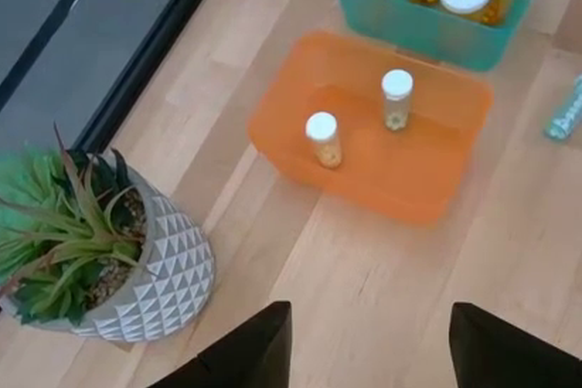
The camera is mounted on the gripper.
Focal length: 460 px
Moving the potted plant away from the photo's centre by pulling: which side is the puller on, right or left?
Left.

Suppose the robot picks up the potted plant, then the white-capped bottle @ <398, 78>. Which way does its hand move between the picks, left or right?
Right.

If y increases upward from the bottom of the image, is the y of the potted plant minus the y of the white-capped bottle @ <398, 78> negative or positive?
Negative.

